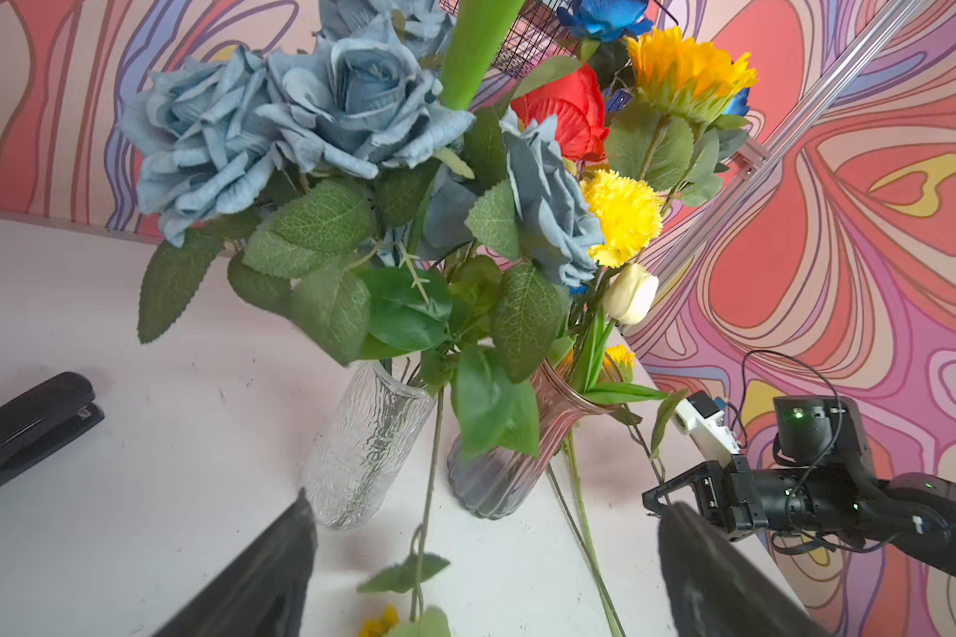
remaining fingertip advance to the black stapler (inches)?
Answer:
Roughly 6.6in.
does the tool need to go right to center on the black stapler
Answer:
No.
